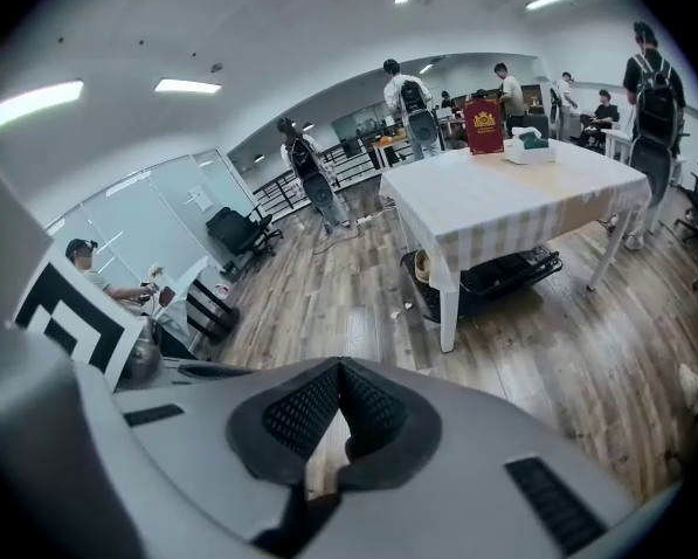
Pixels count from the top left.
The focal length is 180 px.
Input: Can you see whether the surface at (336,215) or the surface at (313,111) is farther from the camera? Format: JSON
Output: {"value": "surface at (313,111)"}
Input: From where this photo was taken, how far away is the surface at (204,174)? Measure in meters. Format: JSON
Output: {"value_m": 2.31}
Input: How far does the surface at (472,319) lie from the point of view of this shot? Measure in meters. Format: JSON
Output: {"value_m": 0.80}
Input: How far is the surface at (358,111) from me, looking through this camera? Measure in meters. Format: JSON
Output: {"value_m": 2.93}
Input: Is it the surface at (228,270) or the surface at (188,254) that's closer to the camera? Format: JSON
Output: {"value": "surface at (188,254)"}
